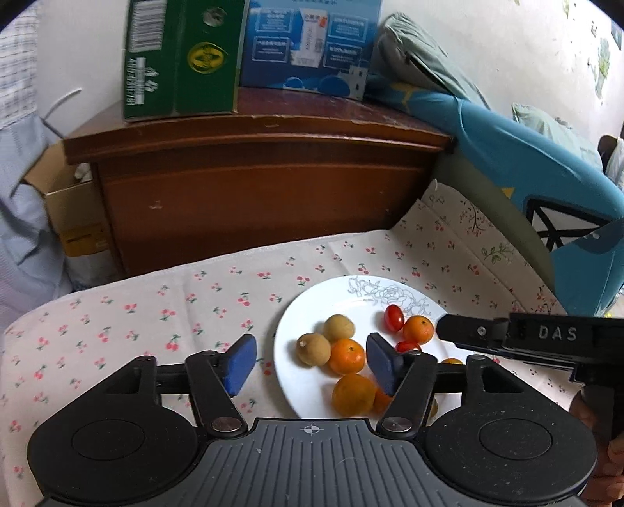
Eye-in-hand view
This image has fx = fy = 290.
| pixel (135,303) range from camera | 26.2 centimeters |
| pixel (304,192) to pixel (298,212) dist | 3.0 centimeters |
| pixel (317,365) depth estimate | 23.1 centimeters |
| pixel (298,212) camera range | 36.8 centimeters |
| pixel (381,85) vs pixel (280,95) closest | Pixel (280,95) |
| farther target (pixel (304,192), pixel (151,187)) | Pixel (304,192) |
